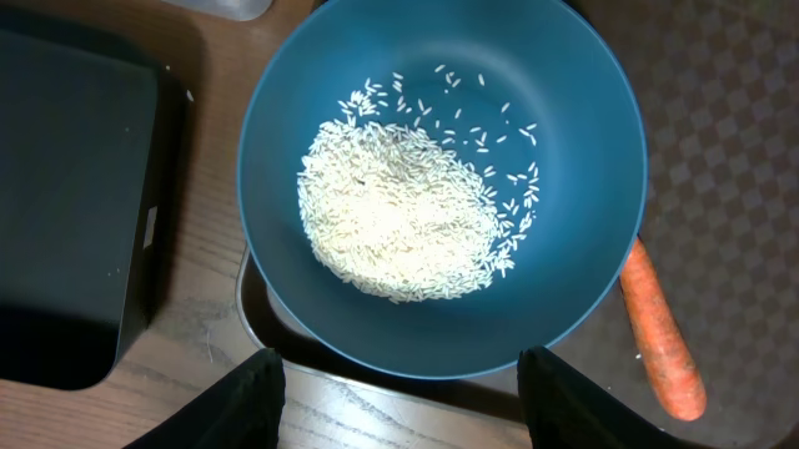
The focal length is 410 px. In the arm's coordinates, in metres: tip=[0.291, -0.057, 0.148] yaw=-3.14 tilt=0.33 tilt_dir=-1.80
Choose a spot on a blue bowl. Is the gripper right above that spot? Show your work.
Blue bowl: at (519, 41)
Going straight down, the gripper lands at: (382, 248)
Offset right in the picture ≈ 0.072 m
Offset up in the picture ≈ 0.114 m
Picture right, in the arm's axes = (cos(yaw), sin(yaw)) = (cos(-3.14), sin(-3.14)) = (-1.000, -0.002)
Picture up, in the arm's axes = (-sin(yaw), cos(yaw)) = (0.002, -1.000)
Move = offset right × picture right + offset up × picture up = 0.072 × (-1.000, -0.002) + 0.114 × (0.002, -1.000) = (-0.072, -0.114) m
Goal = tip + move = (0.291, -0.057) + (-0.072, -0.114) = (0.219, -0.171) m
Length of the move = √((-0.072)² + (-0.114)²) = 0.135 m
Lined up (within 0.02 m)? 0.135 ≥ 0.02, so no
